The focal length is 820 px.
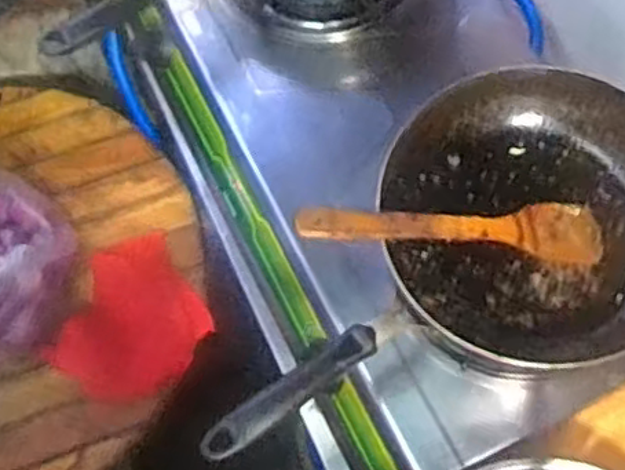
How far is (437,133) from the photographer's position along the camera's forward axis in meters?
0.784

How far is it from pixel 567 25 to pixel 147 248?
678 millimetres

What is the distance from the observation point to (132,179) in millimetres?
1101

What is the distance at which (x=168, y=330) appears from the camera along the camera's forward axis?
0.988 m

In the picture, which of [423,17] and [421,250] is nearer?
[421,250]

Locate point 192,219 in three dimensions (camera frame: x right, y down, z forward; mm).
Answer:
(-158, -20, 1078)

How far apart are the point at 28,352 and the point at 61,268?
0.354 ft

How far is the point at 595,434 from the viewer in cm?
81.7

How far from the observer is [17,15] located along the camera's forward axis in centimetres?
119.0

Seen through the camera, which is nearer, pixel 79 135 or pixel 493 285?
pixel 493 285

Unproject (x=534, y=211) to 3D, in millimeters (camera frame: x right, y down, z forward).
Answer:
(203, -21, 747)

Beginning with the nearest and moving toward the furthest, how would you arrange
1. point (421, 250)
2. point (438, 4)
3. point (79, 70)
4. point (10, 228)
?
point (421, 250) < point (438, 4) < point (10, 228) < point (79, 70)

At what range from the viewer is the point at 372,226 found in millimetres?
694

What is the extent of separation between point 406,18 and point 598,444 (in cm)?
50.3

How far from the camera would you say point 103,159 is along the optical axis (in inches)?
44.00

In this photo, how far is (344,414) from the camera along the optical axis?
0.783 meters

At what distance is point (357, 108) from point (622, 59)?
0.436m

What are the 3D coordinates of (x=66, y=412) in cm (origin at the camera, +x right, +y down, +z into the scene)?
(-29.1, 21.1, 97.1)

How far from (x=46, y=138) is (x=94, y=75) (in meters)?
0.219

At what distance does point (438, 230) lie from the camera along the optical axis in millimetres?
719

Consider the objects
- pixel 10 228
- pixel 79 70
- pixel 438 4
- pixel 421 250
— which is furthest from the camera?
pixel 79 70

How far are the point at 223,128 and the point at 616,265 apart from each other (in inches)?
16.39
